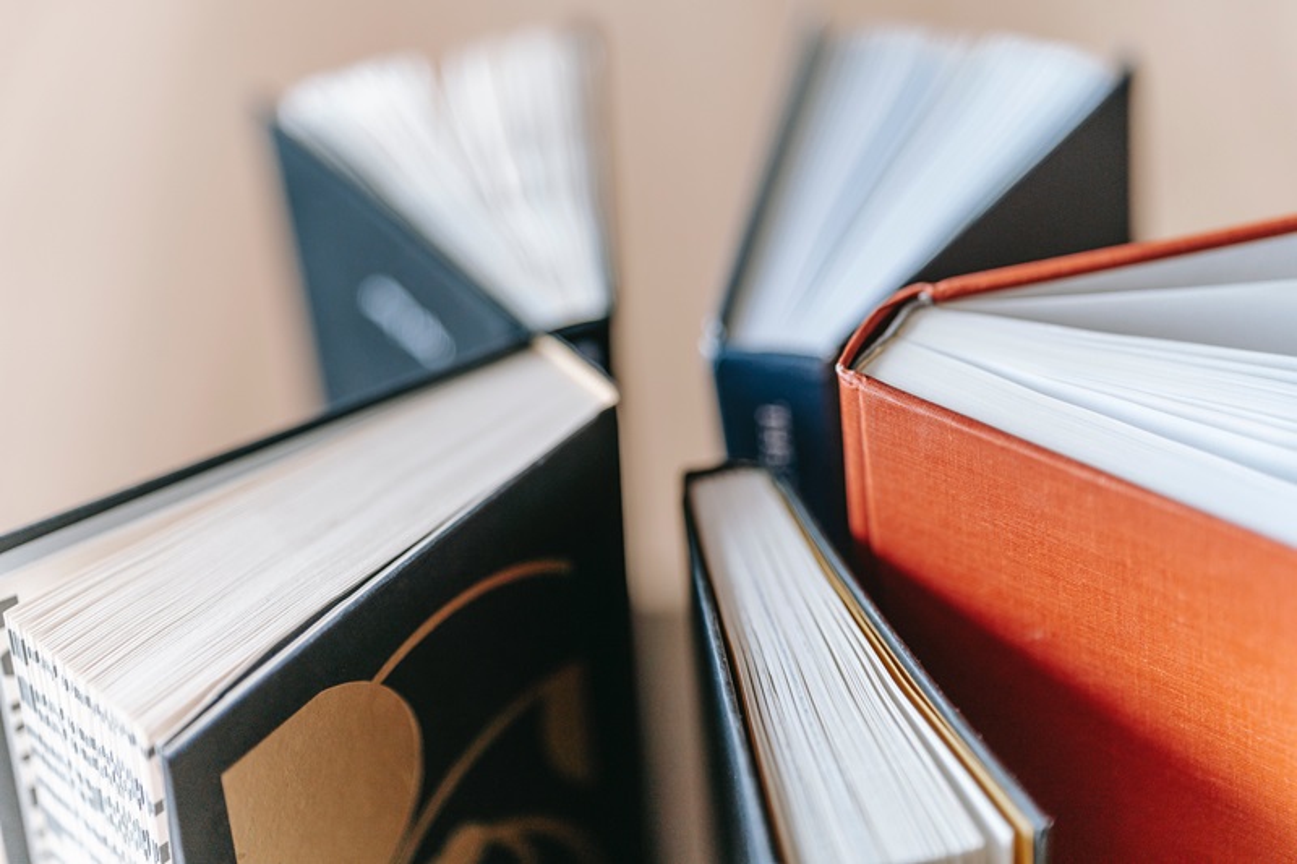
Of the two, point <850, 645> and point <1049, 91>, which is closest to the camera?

point <850, 645>

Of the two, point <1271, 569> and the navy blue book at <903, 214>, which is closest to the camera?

point <1271, 569>

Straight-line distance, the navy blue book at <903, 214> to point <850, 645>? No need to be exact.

13 cm

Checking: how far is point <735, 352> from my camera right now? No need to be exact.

41 cm

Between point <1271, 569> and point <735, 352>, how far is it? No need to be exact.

16 cm

